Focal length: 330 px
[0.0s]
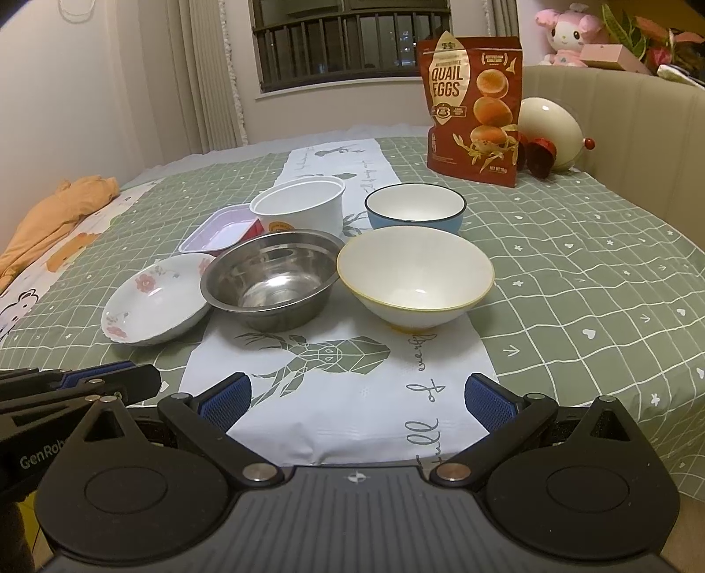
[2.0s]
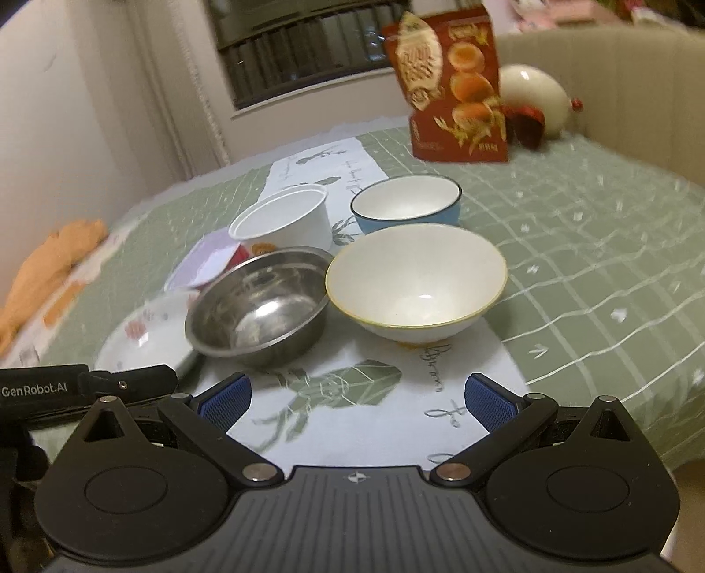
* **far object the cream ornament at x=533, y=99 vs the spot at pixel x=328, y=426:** cream ornament at x=533, y=99
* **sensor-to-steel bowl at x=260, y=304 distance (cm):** 37.7
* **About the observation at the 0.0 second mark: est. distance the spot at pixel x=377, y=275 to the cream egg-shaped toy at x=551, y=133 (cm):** 65.6
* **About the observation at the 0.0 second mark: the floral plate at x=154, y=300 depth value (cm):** 41.7
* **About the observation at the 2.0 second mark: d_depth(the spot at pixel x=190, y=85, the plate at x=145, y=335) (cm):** 133.0
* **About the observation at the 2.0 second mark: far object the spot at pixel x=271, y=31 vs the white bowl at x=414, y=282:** spot at pixel x=271, y=31
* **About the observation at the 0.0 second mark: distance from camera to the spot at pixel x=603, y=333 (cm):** 28.0
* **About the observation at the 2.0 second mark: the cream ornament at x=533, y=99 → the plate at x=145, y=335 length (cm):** 89.2
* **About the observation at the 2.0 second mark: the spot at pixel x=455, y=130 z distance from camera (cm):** 60.7
